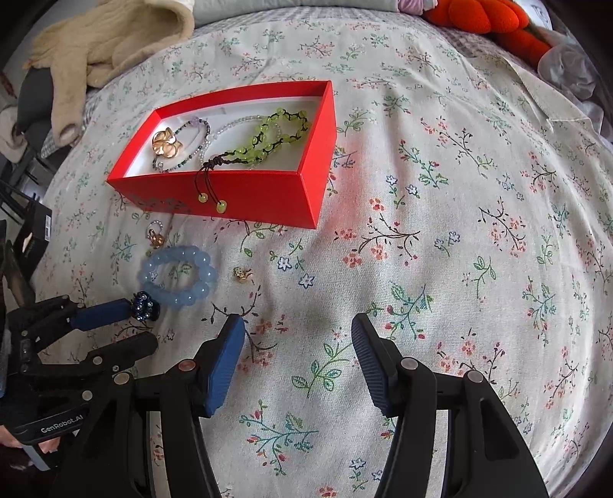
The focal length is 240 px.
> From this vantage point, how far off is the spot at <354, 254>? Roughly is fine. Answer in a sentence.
I'd say 14cm.
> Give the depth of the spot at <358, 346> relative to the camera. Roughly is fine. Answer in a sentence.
I'd estimate 10cm.
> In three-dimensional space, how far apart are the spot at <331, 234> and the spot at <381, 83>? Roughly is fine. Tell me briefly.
21cm
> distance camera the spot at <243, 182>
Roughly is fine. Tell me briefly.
Roughly 12cm.
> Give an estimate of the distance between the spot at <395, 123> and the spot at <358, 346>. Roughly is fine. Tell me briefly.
~19cm
